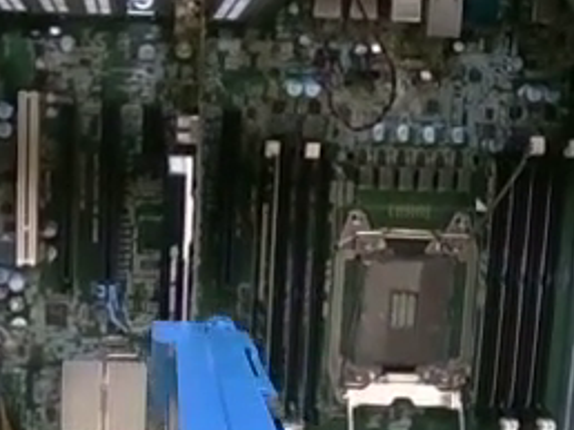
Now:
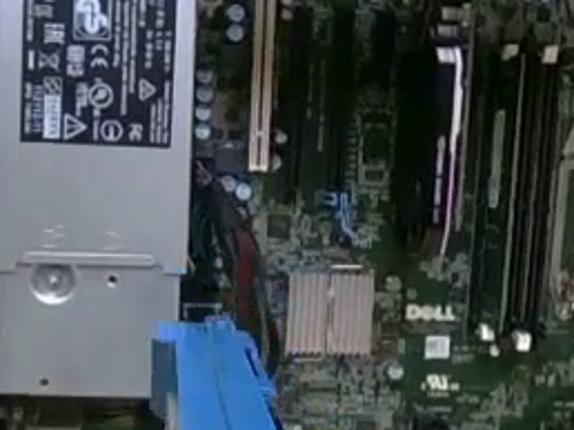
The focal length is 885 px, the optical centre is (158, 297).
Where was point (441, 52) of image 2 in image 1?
[173, 161]
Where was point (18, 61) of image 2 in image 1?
out of view
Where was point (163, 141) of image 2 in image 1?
out of view
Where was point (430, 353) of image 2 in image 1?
out of view
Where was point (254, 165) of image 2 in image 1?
[23, 259]
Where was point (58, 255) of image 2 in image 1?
out of view
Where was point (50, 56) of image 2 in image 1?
out of view
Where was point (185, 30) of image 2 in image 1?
out of view
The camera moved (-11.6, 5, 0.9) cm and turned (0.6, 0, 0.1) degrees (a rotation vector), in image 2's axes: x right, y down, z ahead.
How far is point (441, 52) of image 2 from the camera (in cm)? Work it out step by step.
Same point in image 1: (173, 161)
Lens distortion: small
Without the rotation = (173, 161) rotated by (-0.6, 0, -0.1) degrees = (173, 170)
Shift in x = 173 - 441 = -268 px
Pixels from centre = 173 - 158 = 15 px
Depth = (focal length * move right - pixels from centre * move ahead) / shift = (885 * (-11.6) - 15 * 0.9) / (-268) = (-10266 - 13.5) / (-268) = -10279.5 / (-268) = 38.4 cm
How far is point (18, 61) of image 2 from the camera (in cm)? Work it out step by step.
Same point in image 1: out of view, so can't triangulate
Depth by eye: about 29.4 cm
